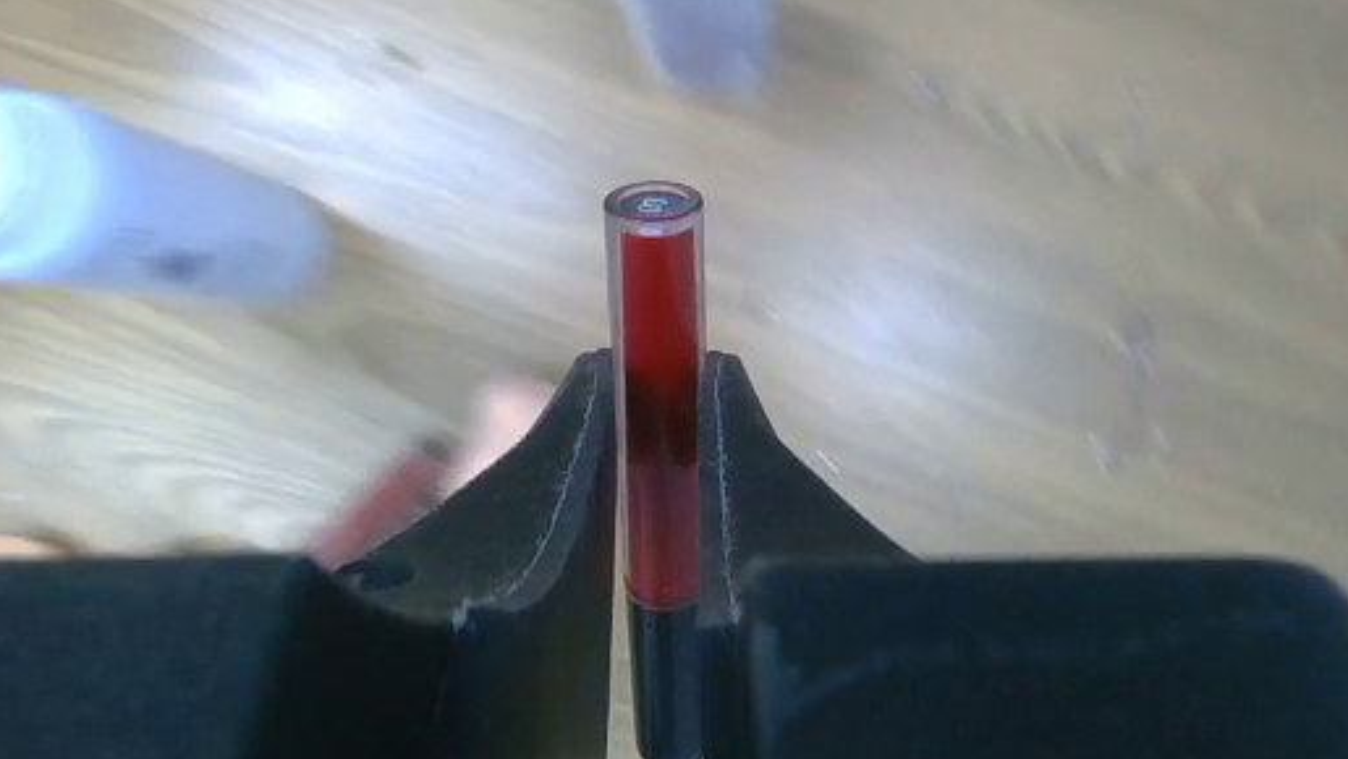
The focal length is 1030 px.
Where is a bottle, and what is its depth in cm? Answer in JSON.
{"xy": [3, 184], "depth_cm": 20.2}
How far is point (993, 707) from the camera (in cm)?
3.1
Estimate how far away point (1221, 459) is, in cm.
32.1
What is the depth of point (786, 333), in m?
0.331
